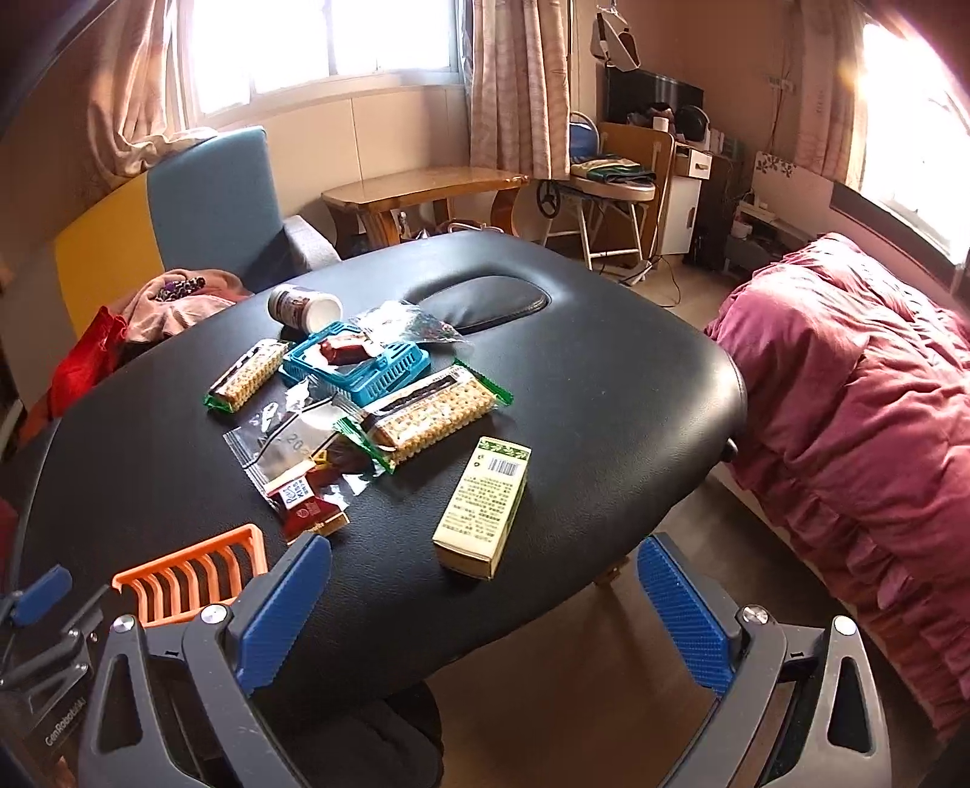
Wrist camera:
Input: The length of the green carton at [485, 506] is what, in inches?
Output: Estimated 3.1 inches.
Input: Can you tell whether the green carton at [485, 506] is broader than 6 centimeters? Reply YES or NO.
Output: NO
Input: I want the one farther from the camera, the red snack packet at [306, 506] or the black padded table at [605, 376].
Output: Looks like the black padded table.
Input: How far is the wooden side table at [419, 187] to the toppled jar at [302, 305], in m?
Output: My estimate is 0.748 meters.
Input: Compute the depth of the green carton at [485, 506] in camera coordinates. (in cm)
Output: Roughly 18.8 centimeters.
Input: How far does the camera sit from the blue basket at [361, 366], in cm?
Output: It's about 29.2 centimeters away.
